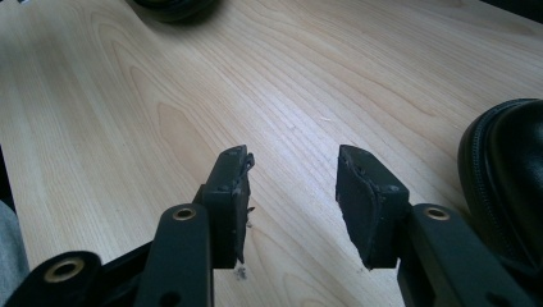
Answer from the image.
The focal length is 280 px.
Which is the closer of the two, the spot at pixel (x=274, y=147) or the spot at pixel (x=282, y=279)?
the spot at pixel (x=282, y=279)
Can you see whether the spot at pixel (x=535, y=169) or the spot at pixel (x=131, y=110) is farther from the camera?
the spot at pixel (x=131, y=110)
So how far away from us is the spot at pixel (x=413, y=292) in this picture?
~6.4 centimeters
